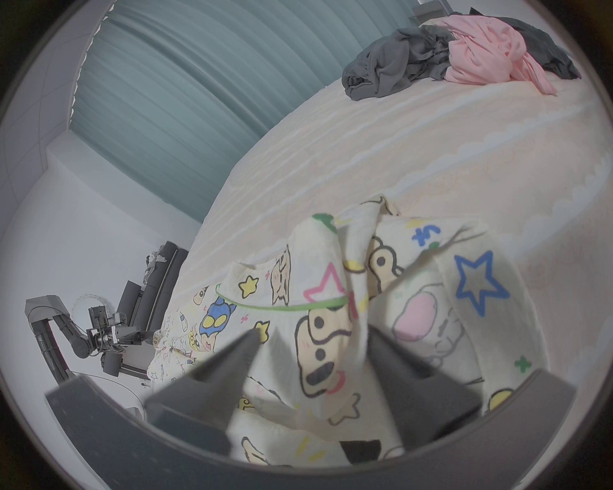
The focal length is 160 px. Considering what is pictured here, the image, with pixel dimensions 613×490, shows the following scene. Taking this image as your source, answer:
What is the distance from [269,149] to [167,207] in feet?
6.877

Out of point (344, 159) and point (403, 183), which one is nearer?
point (403, 183)

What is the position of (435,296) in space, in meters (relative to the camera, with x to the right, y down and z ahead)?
(0.067, 0.026, 0.070)

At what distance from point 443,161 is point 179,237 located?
7.967ft

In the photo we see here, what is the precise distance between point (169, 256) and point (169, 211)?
2.022ft

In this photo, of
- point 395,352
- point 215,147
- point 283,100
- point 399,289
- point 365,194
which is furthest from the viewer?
point 215,147

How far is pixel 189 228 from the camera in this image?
6.414 ft

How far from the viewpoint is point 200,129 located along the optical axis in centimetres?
117.4

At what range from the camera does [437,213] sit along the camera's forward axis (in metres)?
0.088

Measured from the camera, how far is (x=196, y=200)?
1.840 m

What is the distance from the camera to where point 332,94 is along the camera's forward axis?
466 millimetres

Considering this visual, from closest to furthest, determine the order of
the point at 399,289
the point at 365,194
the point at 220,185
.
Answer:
the point at 399,289 < the point at 365,194 < the point at 220,185

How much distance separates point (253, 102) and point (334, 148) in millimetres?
1390

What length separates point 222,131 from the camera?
1225 mm

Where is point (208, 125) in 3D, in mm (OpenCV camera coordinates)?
(-886, -1096, 1156)

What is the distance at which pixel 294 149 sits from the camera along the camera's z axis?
0.339 meters

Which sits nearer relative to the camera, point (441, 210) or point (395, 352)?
point (395, 352)

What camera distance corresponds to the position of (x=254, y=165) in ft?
1.795

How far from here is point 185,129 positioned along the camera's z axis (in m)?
1.142

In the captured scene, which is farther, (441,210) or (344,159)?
(344,159)

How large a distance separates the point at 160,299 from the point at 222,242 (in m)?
1.830

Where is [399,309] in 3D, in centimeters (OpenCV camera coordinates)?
(5.1, 3.5, 7.9)

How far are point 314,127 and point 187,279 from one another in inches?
21.89
